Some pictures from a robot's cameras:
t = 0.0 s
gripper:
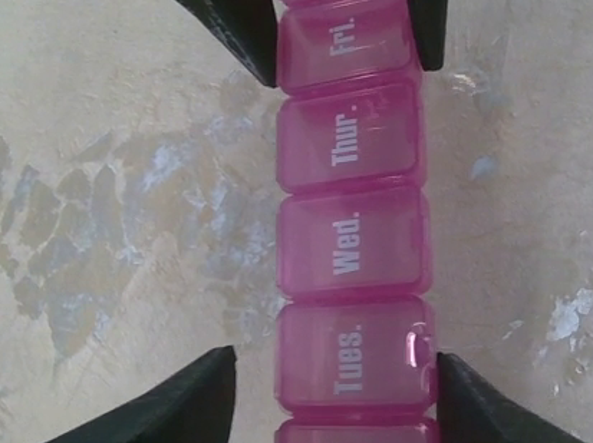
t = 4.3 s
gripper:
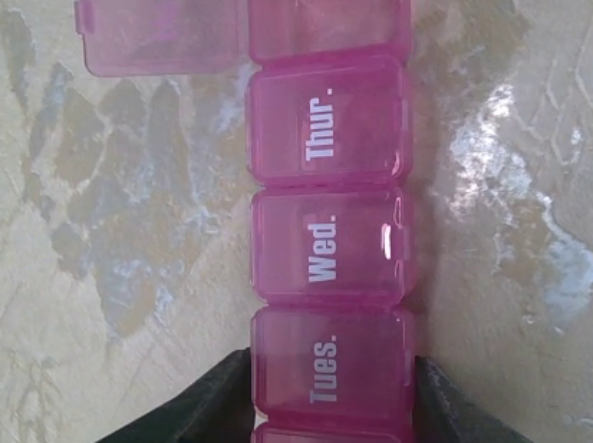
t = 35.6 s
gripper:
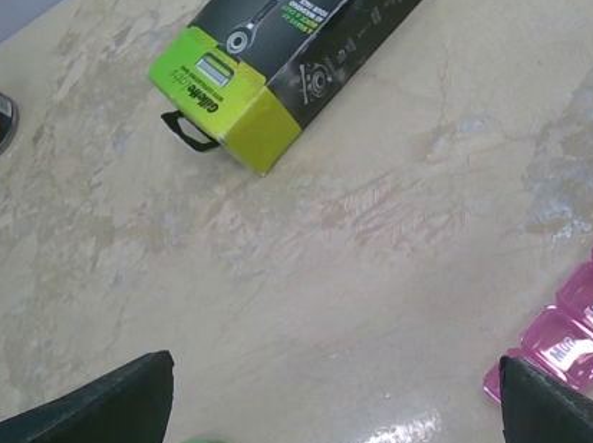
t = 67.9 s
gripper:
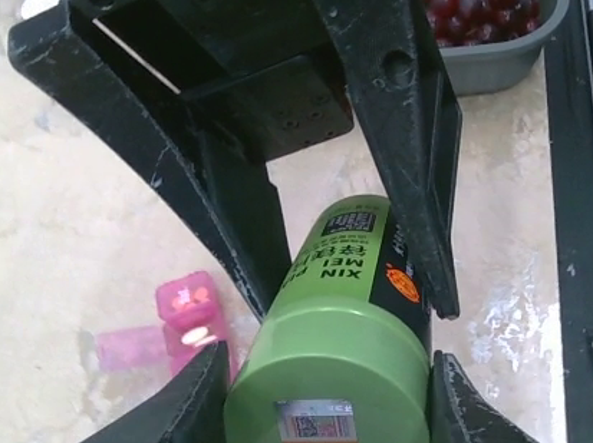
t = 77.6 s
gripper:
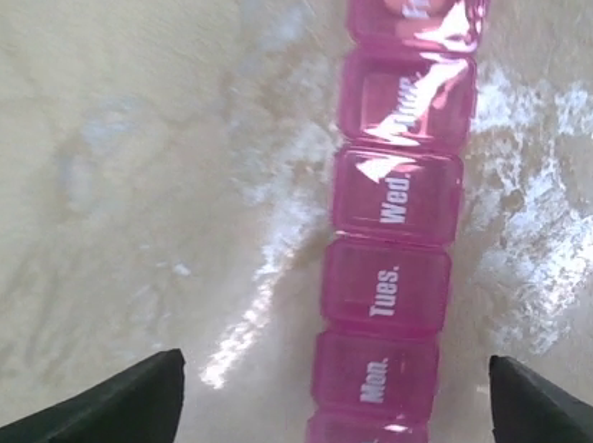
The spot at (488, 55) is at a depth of 18.0 cm.
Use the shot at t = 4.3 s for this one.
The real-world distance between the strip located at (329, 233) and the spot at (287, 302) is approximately 2.0 cm.
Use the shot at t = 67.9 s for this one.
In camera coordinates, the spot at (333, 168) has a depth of 45.0 cm.
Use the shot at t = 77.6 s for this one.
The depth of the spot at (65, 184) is 21.5 cm.
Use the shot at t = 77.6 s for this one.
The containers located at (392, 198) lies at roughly 16.7 cm from the camera.
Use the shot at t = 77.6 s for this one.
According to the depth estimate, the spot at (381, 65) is 16.7 cm from the camera.
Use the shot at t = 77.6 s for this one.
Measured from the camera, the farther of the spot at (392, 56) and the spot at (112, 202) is the spot at (112, 202).
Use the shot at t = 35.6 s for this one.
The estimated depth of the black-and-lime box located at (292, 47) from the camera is 36.5 cm.
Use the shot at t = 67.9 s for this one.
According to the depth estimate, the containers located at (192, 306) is 38.7 cm from the camera.
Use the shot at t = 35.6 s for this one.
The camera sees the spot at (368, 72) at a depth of 39.9 cm.
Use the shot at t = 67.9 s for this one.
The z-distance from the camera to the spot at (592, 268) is 35.6 cm.
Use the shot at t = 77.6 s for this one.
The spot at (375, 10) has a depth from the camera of 16.7 cm.
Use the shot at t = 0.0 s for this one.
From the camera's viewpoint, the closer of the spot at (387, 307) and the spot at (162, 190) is the spot at (387, 307).
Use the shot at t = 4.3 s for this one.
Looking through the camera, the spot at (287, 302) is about 13.7 cm away.
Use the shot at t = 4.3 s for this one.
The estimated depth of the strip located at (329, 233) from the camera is 13.2 cm.
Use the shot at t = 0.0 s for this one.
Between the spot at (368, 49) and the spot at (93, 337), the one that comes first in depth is the spot at (368, 49).
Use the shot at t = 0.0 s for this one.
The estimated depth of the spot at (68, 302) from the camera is 24.7 cm.
